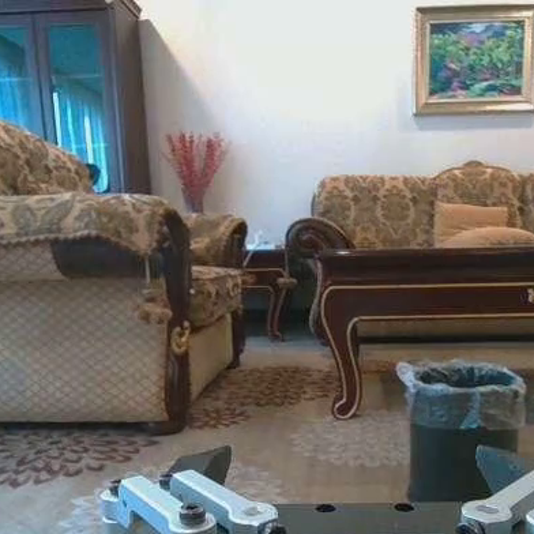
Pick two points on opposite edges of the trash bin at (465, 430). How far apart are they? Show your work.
True size ≈ 21.1 cm
Edge pixels: (411, 433), (521, 427)
Apparent size = √((521 − 411)² + (433 − 427)²) = 110 px
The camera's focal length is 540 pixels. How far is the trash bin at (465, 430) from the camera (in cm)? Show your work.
Distance = focal length × true size ÷ apparent size = 540 × 21.1 ÷ 110 = 103.6 cm
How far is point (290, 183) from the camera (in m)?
3.634
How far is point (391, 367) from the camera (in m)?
2.329
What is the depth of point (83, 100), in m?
3.271
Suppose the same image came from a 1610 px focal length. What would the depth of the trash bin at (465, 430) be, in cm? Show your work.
Distance = focal length × true size ÷ apparent size = 1610 × 21.1 ÷ 110 = 308.8 cm
